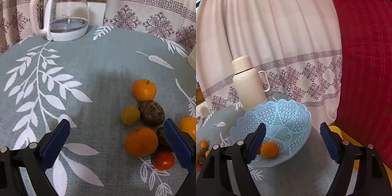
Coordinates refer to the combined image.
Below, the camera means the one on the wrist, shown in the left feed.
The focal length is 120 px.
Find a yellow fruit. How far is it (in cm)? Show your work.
Pixel: (130, 115)
Edges: (120, 119), (139, 111)
Apparent size = sqrt((139 - 120)^2 + (119 - 111)^2) = 21 px
Real size: about 2.8 cm
Distance from the camera = focal length * real size / apparent size = 120 * 2.8 / 21 = 16.0 cm
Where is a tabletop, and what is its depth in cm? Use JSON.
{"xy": [98, 60], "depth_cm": 26.0}
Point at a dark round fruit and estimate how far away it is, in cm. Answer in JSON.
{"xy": [152, 114], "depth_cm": 16.1}
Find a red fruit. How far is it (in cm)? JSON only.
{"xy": [164, 160], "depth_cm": 11.2}
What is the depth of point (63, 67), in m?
0.23
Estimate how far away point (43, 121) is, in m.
0.14
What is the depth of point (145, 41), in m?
0.38
